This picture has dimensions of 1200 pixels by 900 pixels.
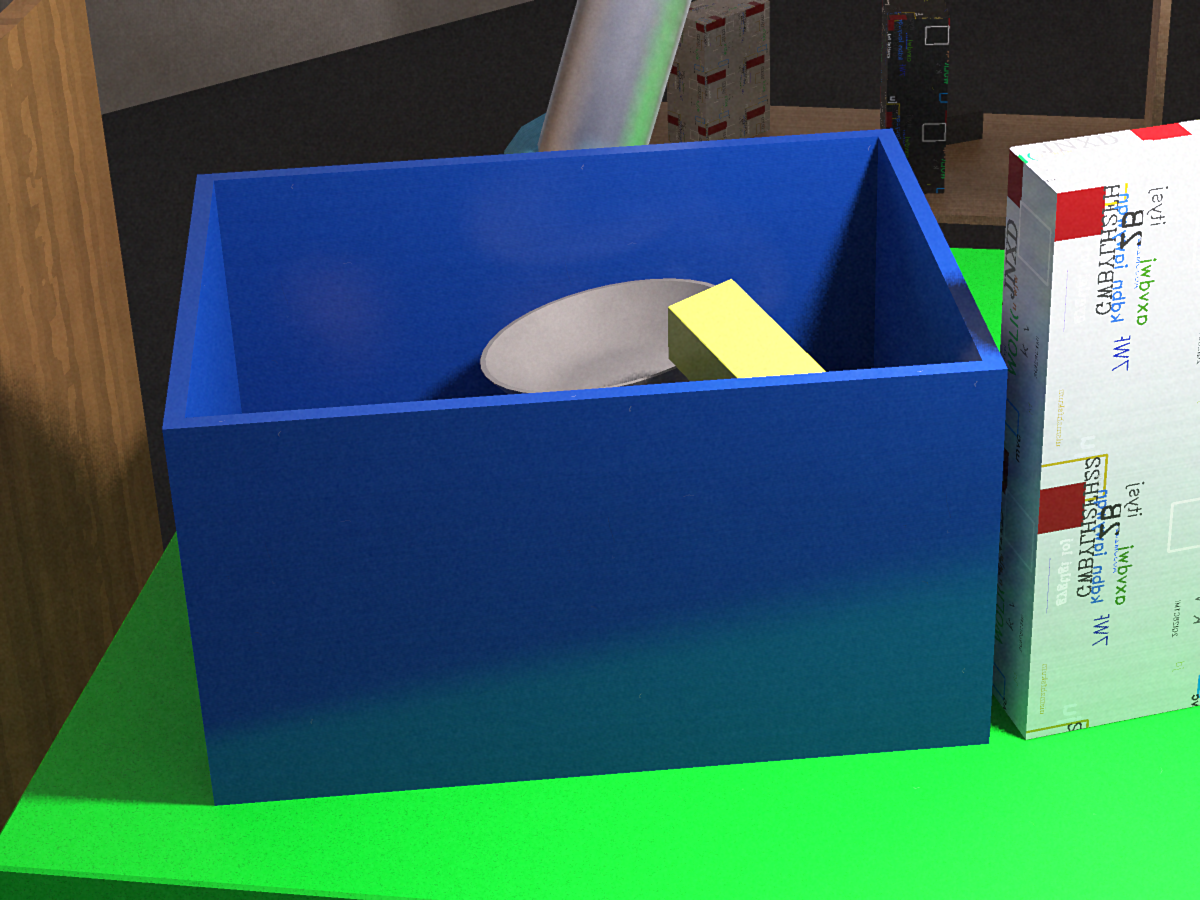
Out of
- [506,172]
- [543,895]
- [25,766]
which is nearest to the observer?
[543,895]

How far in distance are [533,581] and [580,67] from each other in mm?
433

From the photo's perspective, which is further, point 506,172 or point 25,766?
point 25,766

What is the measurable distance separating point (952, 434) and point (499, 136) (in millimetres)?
2483

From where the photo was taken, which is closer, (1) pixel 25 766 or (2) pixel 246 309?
(2) pixel 246 309

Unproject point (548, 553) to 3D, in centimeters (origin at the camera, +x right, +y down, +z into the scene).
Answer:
(-2.5, 5.0, 123.7)

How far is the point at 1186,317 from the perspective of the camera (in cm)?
121.7

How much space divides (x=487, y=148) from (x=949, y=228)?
2.280 feet

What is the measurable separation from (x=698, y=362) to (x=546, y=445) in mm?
141

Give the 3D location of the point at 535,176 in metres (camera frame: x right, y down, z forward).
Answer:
(-0.037, -0.157, 1.453)

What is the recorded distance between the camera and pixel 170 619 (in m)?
1.447

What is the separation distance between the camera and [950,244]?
129.04 inches

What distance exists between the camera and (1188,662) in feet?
4.337

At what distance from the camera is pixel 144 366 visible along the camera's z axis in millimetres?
3062

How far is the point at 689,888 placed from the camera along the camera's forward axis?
122.5cm

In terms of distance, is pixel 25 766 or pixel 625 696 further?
pixel 25 766

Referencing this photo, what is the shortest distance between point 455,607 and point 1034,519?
0.949ft

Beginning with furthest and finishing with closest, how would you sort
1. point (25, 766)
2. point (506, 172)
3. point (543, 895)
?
point (25, 766) > point (506, 172) > point (543, 895)

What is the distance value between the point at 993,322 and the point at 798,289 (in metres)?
0.274

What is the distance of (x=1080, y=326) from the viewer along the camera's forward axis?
1.203 meters

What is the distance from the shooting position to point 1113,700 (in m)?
1.321

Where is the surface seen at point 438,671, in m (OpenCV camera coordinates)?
(-0.080, 0.110, 1.266)

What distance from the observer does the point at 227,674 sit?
1256 millimetres
